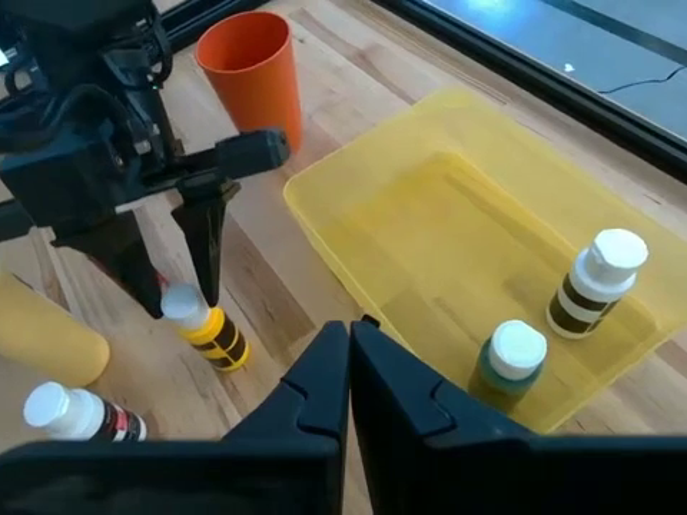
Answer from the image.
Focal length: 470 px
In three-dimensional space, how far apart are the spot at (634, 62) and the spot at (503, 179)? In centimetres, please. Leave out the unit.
167.0
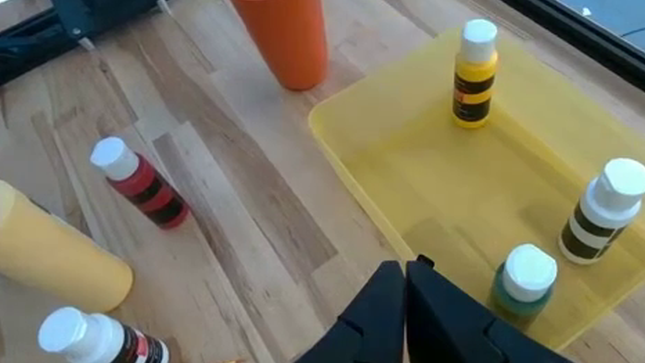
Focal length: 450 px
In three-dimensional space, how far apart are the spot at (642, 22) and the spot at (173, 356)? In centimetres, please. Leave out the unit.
189.0
